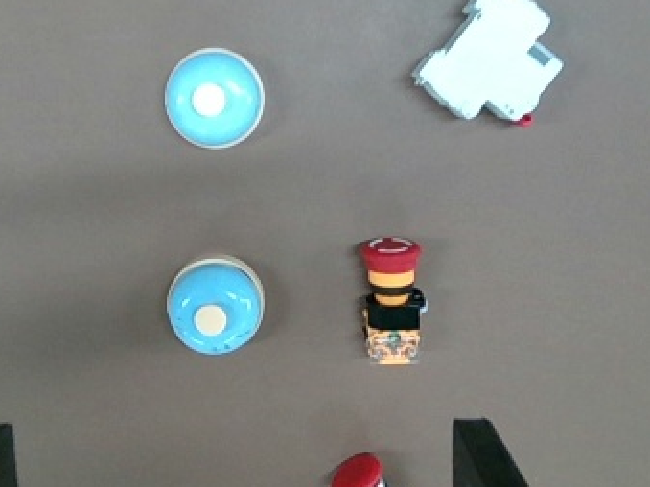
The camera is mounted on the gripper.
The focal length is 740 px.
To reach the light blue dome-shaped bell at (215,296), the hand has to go left.
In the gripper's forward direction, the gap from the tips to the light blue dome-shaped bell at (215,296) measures 0.301 meters.
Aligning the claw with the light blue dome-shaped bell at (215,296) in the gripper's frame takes 0.028 meters left and 0.059 meters down.
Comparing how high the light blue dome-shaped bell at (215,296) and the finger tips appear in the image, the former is higher.
